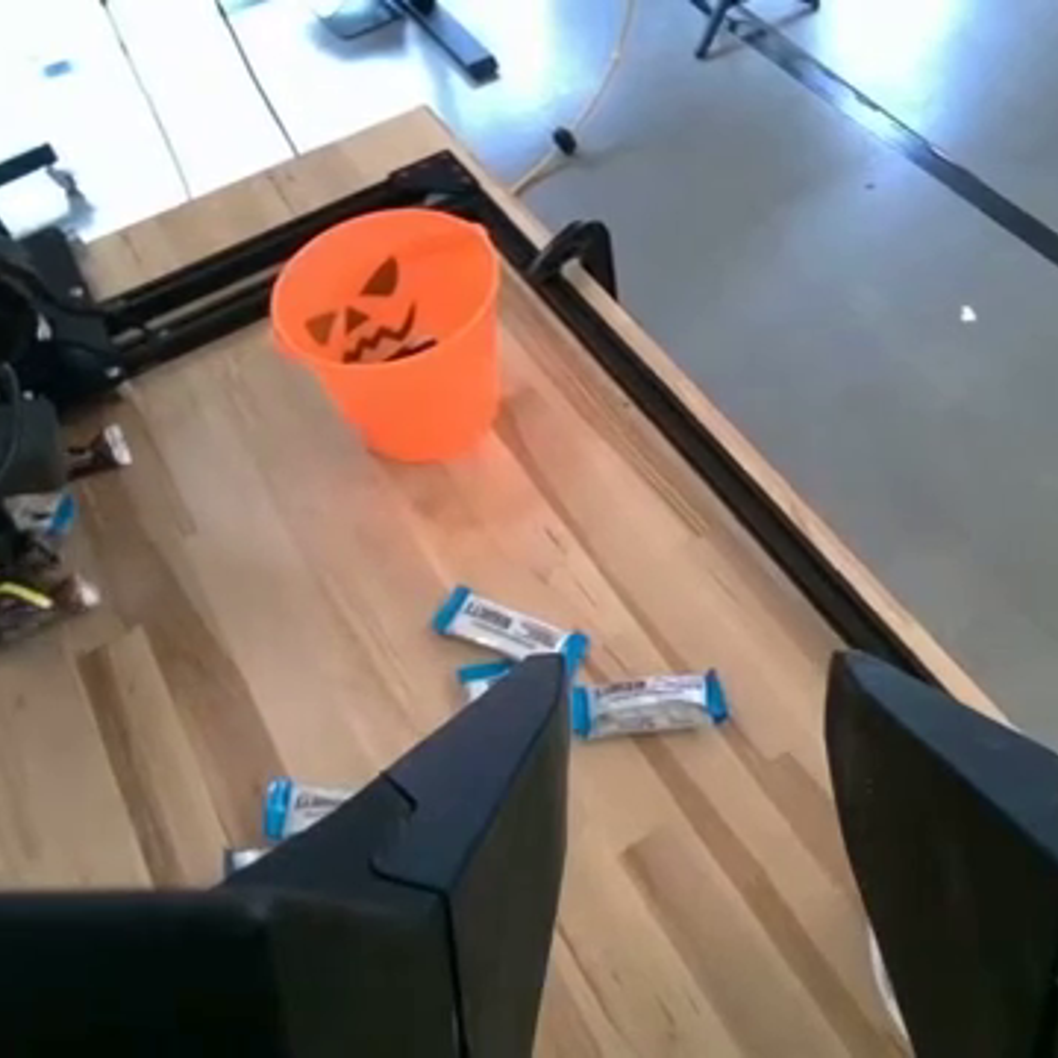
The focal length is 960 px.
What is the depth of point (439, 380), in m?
0.604
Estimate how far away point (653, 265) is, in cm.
205.6
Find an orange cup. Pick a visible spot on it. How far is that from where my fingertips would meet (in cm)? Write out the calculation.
Where the fingertips would meet: pixel (714, 690), depth ≈ 10.9 cm
Orange cup: pixel (386, 324), depth ≈ 70.2 cm
Forward = object depth − fingertip depth = 70.2 − 10.9 = 59.3 cm
Right of the fingertips ≈ -18.4 cm
Down from the fingertips ≈ -16.9 cm
Total distance = √(forward² + right² + down²) = √(59.3² + (-18.4)² + (-16.9)²) = 64.3 cm
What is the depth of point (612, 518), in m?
0.639
